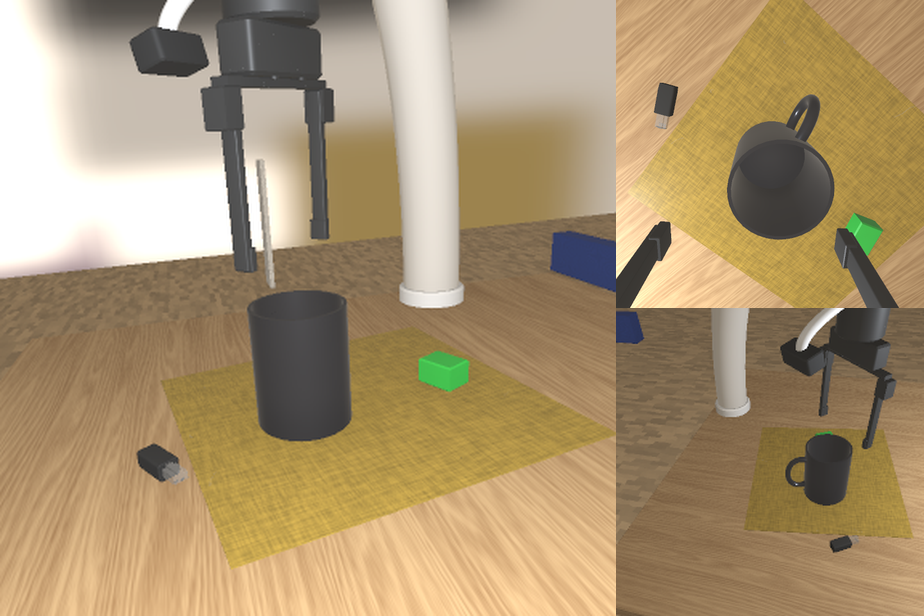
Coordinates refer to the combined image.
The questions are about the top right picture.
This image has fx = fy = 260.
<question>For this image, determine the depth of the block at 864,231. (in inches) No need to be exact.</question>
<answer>12</answer>
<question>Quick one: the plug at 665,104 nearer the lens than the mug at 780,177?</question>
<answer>Yes</answer>
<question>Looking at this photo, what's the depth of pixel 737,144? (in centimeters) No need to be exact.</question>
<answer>29</answer>
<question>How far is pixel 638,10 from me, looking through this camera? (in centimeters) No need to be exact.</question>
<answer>25</answer>
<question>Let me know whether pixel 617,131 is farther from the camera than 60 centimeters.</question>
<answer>No</answer>
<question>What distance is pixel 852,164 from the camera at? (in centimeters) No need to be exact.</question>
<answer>30</answer>
